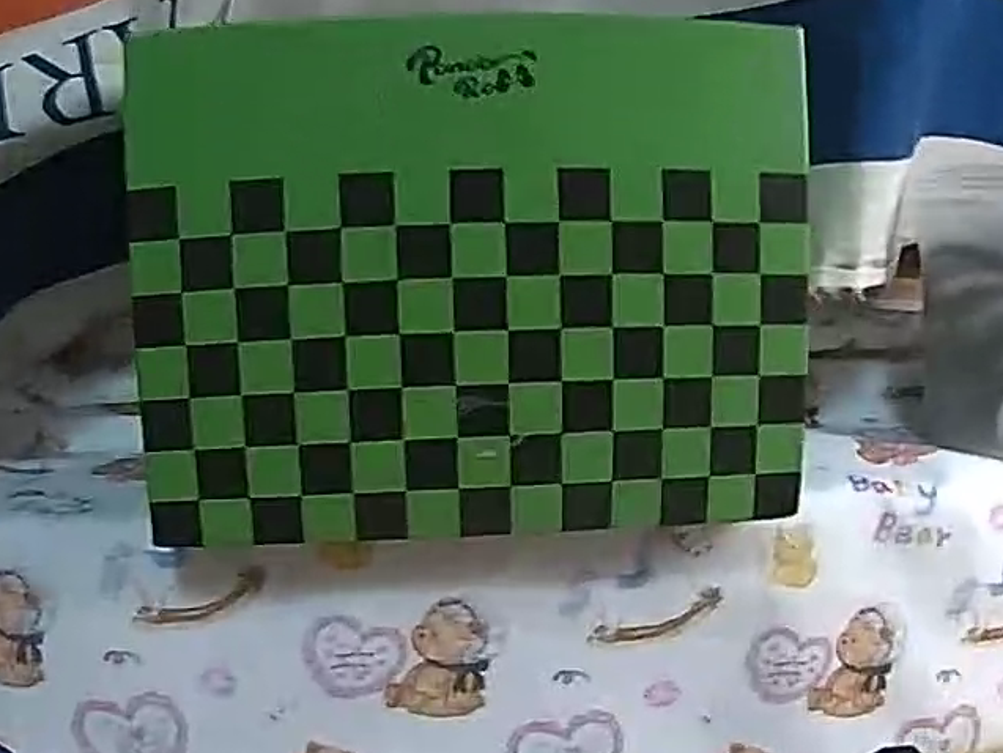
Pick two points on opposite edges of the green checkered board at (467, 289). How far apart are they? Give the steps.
Physical size: about 10.6 cm
Edge pixels: (466, 108), (469, 535)
Size in pixels = sqrt((469 - 466)^2 + (535 - 108)^2) = 427 px
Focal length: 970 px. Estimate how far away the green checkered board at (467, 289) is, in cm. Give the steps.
Distance = focal length * physical size / size in pixels = 970 * 10.6 / 427 = 24.1 cm
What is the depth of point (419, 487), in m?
0.242
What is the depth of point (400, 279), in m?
0.229
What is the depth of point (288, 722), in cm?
27.5
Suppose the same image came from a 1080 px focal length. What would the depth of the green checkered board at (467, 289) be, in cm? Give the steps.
Distance = focal length * physical size / size in pixels = 1080 * 10.6 / 427 = 26.8 cm
